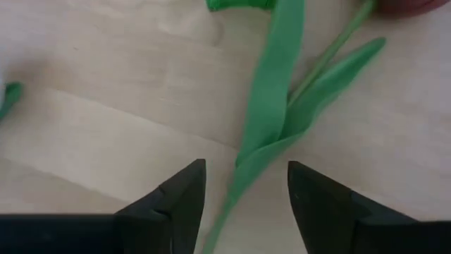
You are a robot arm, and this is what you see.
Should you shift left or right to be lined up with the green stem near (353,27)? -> right
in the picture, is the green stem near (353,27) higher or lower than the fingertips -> higher
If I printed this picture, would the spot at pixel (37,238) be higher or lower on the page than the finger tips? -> lower
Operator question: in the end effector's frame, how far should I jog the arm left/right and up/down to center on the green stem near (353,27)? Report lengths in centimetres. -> right: 5.1 centimetres / up: 6.3 centimetres
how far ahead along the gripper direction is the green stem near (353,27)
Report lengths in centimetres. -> 2.2 centimetres
